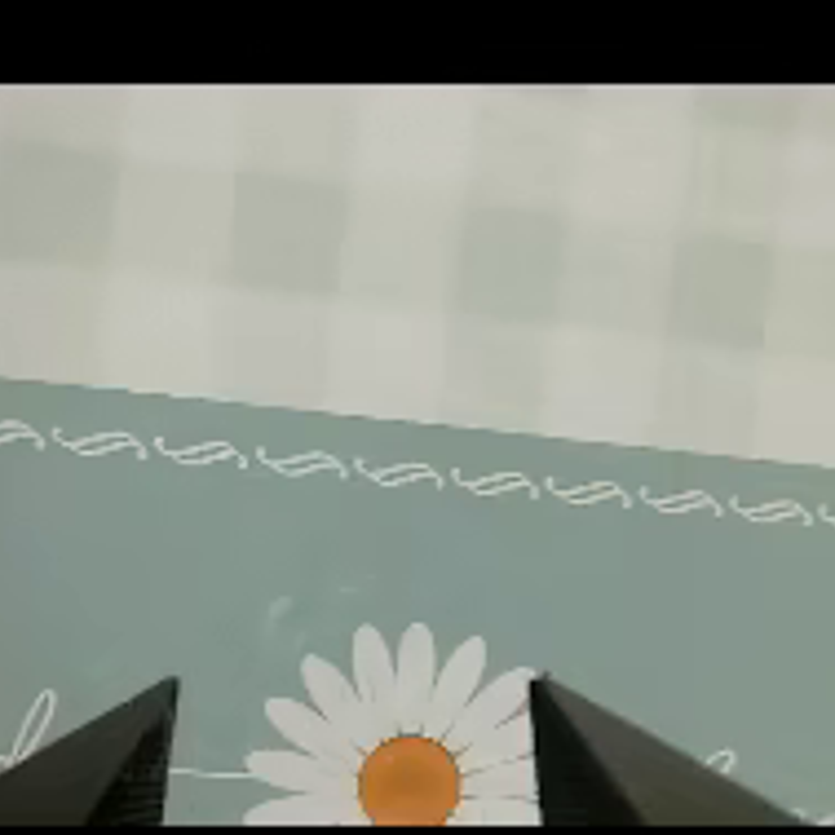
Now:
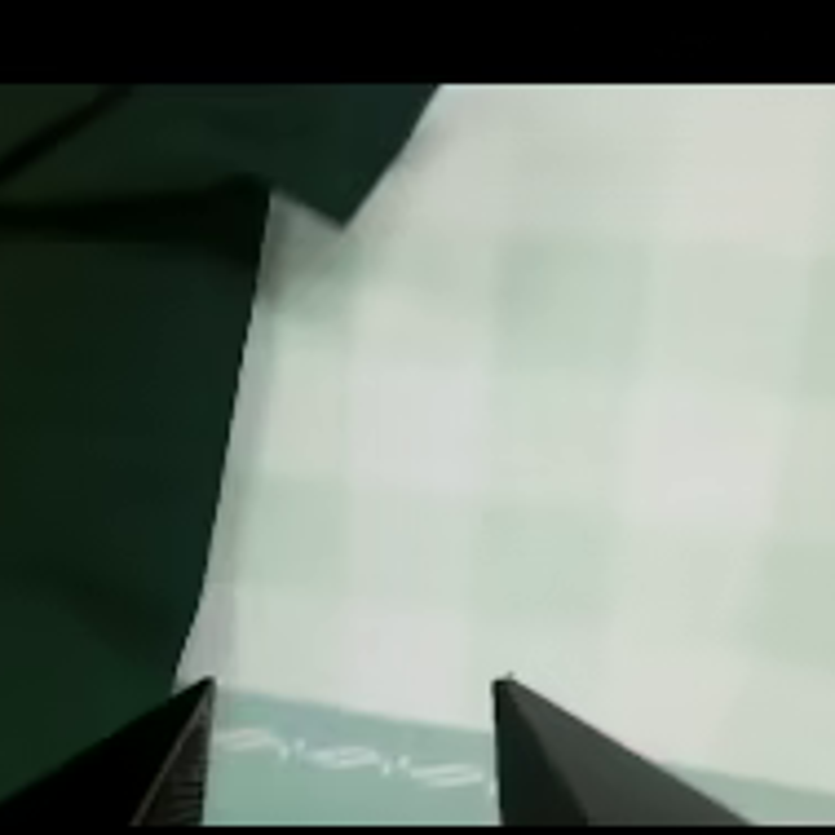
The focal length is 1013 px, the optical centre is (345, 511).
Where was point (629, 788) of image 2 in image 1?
on the gripper
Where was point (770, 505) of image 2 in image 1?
[472, 178]
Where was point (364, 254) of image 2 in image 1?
out of view
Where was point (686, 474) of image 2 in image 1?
[409, 152]
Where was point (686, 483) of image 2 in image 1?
[409, 159]
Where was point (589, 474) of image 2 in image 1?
[334, 151]
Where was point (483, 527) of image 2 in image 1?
[248, 198]
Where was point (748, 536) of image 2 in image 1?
[457, 205]
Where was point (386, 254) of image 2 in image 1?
out of view
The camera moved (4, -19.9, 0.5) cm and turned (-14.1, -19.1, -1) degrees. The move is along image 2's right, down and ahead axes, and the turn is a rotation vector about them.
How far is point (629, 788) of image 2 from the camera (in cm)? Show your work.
Same point in image 1: it moves with the camera, so can't triangulate
Depth by eye: about 14.3 cm
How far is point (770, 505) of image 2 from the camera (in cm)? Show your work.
Same point in image 1: (472, 178)
Lens distortion: small
Corrected for the turn = (472, 178) rotated by (14.1, 19.1, 1) degrees = (901, -187)
Shift in y = -187 - 505 = -692 px
Pixels from centre = -187 - 511 = -698 px
Depth = (focal length * move down - pixels from centre * move ahead) / shift = (1013 * (-19.9) - (-698) * 0.5) / (-692) = (-20158.7 - (-349)) / (-692) = -19809.7 / (-692) = 28.6 cm
